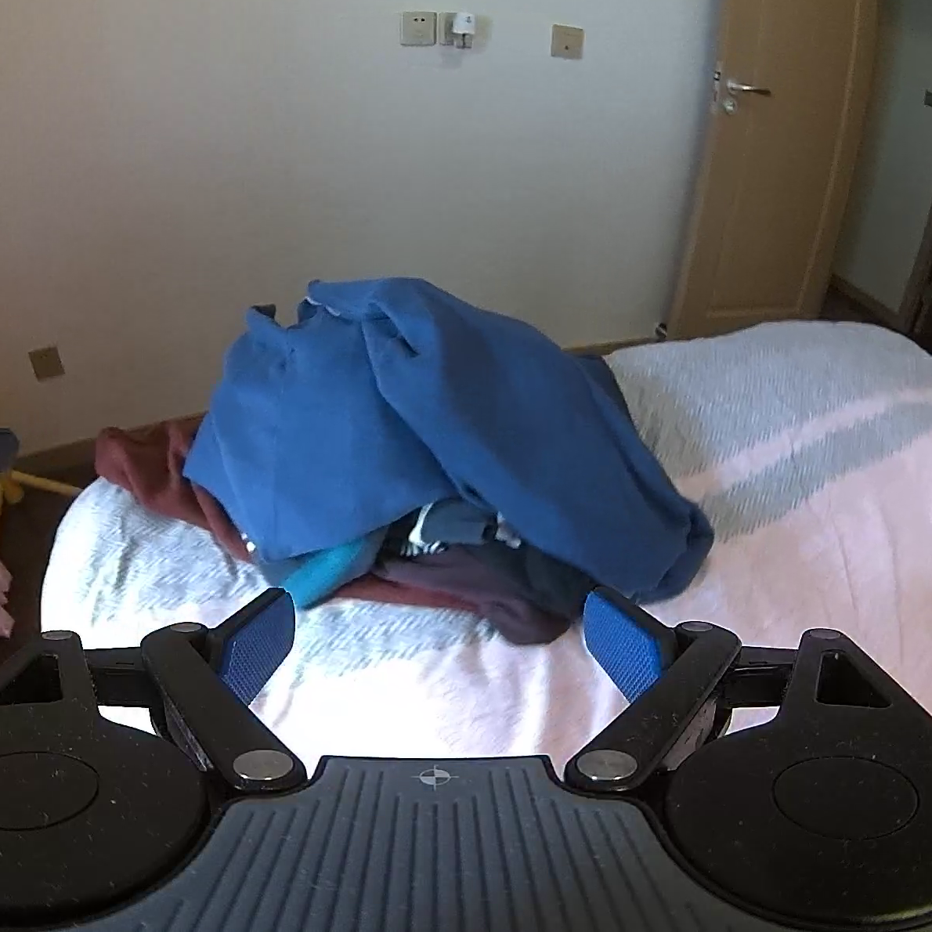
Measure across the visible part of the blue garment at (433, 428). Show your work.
Actual size: about 43.3 cm
Edges: (211, 406), (649, 451)
Size in pixels = sqrt((649 - 211)^2 + (451 - 406)^2) = 440 px
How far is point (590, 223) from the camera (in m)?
1.577
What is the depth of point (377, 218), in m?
1.414
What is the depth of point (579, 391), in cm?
53.3
